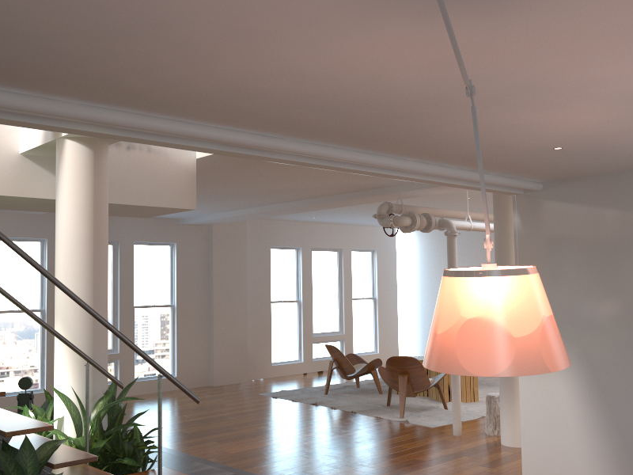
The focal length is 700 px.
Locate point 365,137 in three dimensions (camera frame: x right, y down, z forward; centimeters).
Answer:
(25, -51, 358)

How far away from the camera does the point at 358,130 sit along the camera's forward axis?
3.42m

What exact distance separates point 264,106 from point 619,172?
9.73ft

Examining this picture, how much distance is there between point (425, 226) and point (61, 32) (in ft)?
18.7

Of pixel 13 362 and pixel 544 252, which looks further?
pixel 13 362

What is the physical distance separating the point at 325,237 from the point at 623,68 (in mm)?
11121

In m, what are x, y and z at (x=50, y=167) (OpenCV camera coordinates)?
(-1.95, -0.51, 5.20)

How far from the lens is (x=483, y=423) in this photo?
26.2 feet

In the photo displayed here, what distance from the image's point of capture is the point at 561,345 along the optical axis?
1645 millimetres

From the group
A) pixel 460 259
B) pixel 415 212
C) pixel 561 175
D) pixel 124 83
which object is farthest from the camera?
pixel 460 259

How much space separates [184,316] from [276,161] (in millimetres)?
7965

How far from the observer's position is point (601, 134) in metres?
3.58

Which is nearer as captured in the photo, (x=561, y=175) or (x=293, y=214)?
(x=561, y=175)

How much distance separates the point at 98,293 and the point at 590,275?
3.36 metres

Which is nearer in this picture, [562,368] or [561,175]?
[562,368]

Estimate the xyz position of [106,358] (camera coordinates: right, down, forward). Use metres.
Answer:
(-1.36, 0.78, 4.59)

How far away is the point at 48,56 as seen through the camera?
229 centimetres

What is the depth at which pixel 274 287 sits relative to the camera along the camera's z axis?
41.9 ft

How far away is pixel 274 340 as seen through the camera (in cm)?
1265

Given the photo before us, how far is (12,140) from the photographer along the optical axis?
16.5 ft

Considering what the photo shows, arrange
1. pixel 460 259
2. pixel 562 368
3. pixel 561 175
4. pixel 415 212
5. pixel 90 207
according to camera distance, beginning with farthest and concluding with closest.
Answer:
1. pixel 460 259
2. pixel 415 212
3. pixel 561 175
4. pixel 90 207
5. pixel 562 368

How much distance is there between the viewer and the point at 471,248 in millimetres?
13999

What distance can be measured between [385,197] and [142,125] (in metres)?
5.47
